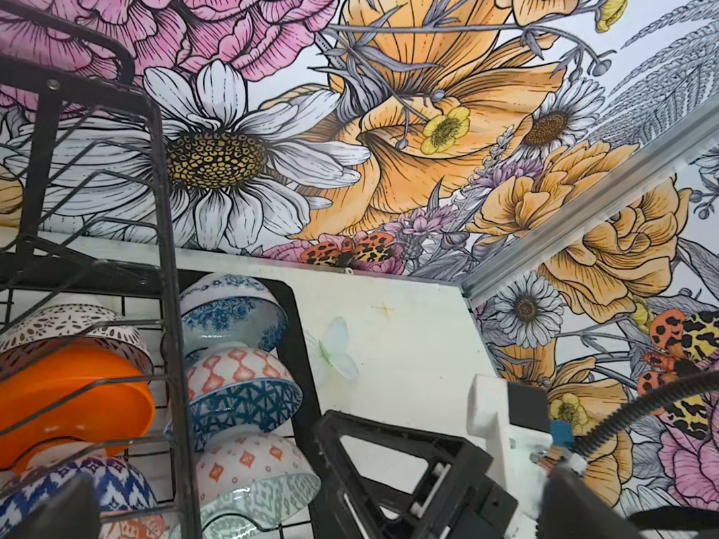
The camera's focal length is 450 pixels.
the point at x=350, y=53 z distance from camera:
389 mm
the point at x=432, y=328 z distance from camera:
726 mm
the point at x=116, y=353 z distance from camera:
313 mm
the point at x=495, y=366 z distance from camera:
858 mm
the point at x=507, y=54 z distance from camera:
450 mm
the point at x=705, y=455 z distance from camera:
628 mm
